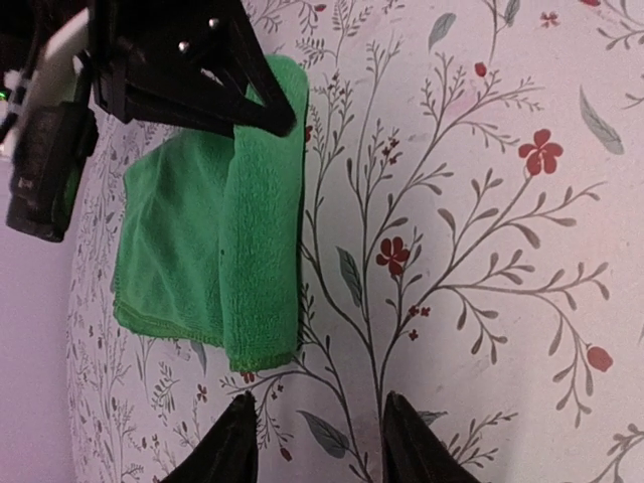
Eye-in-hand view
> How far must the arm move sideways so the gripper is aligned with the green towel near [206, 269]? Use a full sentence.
Lining my fingers up with the green towel near [206, 269] takes a sideways move of 6.5 centimetres left.
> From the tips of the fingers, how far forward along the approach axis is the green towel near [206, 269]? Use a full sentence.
The remaining forward travel before the fingers are even with the green towel near [206, 269] is 10.0 centimetres.
